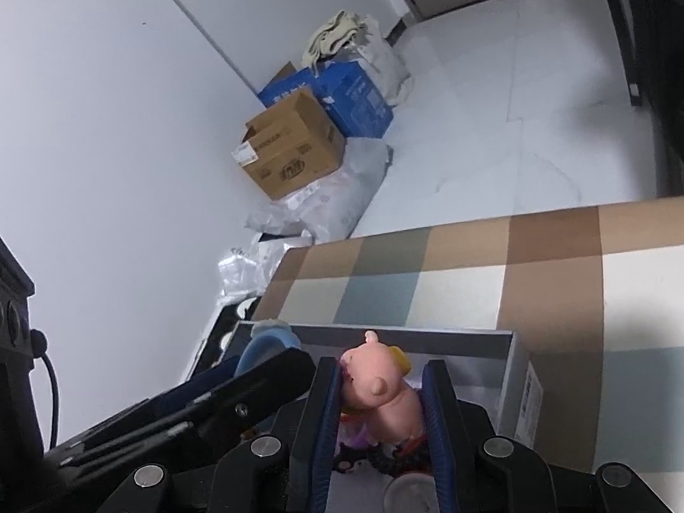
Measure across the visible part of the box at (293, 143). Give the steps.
Physical size ≈ 29.0 cm
Endpoints: (248, 175), (330, 119)
Apparent size = √((330 - 248)² + (175 - 119)²) = 99 px
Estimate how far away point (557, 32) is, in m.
1.23
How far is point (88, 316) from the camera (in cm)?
75.5
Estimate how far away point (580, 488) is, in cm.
6.7
